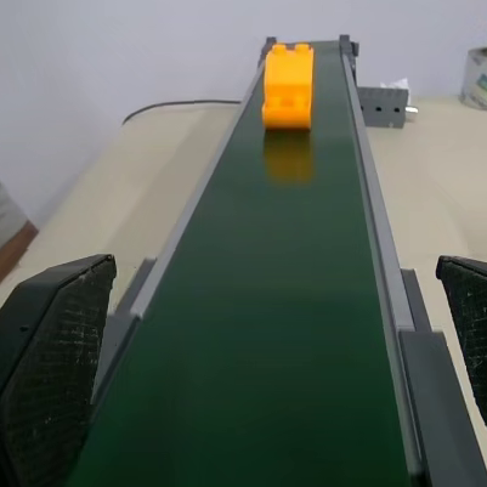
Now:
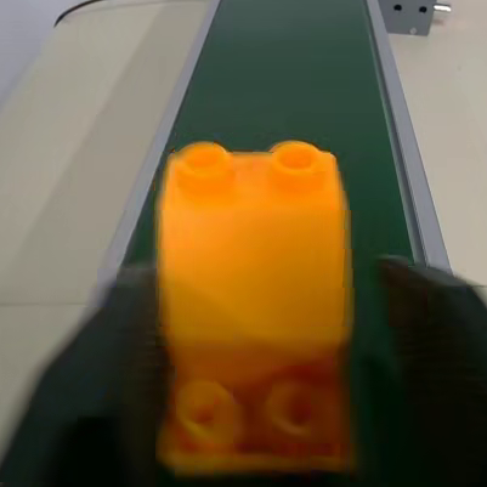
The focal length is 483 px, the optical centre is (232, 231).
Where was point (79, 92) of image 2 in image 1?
[144, 160]
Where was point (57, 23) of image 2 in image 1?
[125, 122]
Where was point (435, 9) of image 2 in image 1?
[406, 110]
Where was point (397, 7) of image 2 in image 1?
[378, 109]
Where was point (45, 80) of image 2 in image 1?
[119, 153]
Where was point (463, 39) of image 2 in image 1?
[428, 131]
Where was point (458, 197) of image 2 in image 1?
[414, 215]
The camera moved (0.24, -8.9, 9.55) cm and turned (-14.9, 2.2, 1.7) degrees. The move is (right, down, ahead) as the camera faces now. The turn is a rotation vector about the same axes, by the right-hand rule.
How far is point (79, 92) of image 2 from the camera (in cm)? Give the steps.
Same point in image 1: (144, 160)
Lens distortion: small
With the camera's turn undone = (144, 160) rotated by (14.9, -2.2, -1.7) degrees = (113, 25)
Parallax in y = 25 − 92 = -67 px
Pixels from centre = 25 − 231 = -206 px
Depth = (focal length × move down − pixels from centre × move ahead) / parallax = (483 × (-8.9) − (-206) × 9.55) / (-67) = (-4298.7 − (-1967.3)) / (-67) = -2331.4 / (-67) = 34.8 cm
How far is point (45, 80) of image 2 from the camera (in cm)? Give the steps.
Same point in image 1: (119, 153)
Lens distortion: small
With the camera's turn undone = (119, 153) rotated by (14.9, -2.2, -1.7) degrees = (85, 18)
Parallax in y = 18 − 80 = -62 px
Pixels from centre = 18 − 231 = -213 px
Depth = (focal length × move down − pixels from centre × move ahead) / parallax = (483 × (-8.9) − (-213) × 9.55) / (-62) = (-4298.7 − (-2034.15)) / (-62) = -2264.55 / (-62) = 36.5 cm
